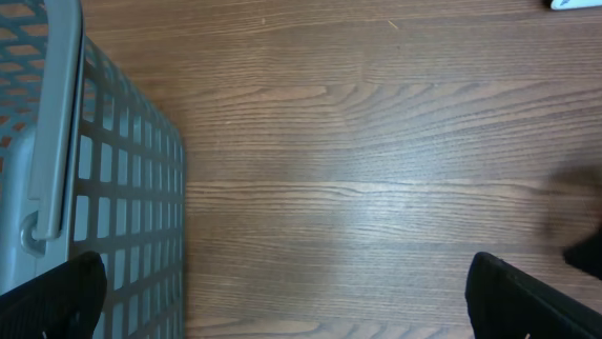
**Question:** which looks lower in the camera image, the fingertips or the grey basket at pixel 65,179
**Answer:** The fingertips.

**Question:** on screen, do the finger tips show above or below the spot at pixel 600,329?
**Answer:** Above.

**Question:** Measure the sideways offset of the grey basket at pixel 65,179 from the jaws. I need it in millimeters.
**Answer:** Left by 102 mm.

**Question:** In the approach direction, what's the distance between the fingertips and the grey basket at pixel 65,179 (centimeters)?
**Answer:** About 6.7 cm.

